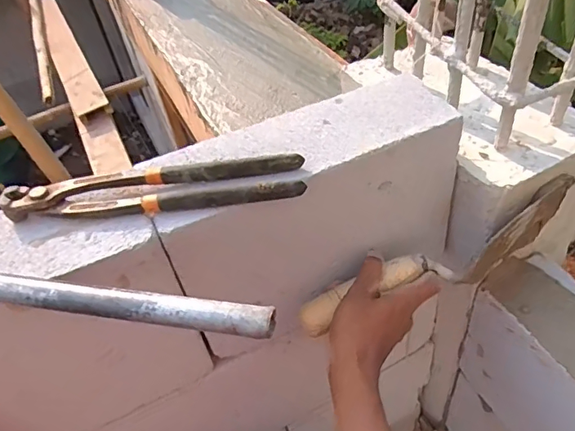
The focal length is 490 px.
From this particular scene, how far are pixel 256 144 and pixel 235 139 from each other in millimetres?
20

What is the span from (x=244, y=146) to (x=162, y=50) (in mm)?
1929

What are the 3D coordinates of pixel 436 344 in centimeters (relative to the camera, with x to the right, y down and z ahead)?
(22.3, 19.2, 71.5)

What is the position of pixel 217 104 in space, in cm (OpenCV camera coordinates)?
(-24.5, -39.7, 181.0)

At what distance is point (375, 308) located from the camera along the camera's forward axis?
1.403 ft

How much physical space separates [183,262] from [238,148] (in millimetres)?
111

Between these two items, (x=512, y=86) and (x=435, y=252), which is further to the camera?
(x=435, y=252)

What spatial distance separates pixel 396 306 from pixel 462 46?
10.98 inches

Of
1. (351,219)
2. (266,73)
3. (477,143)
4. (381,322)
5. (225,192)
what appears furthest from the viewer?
(266,73)

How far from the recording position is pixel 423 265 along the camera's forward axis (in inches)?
18.86

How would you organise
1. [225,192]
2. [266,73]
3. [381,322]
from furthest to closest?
[266,73], [381,322], [225,192]

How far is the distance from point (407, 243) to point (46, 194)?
34.8 cm

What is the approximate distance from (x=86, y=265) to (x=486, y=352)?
460mm

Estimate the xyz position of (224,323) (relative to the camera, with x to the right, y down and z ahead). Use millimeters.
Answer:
(-37, 65, 301)

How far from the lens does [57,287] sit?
0.330 metres

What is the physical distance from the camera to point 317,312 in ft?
1.543

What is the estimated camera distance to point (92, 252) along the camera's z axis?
37.7cm

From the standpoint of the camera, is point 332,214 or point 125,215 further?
point 332,214

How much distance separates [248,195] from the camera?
38.4cm

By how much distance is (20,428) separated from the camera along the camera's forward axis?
0.437m

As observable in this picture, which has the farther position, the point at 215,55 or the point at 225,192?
the point at 215,55

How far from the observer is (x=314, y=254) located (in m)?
0.472

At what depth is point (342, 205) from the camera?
0.451 meters
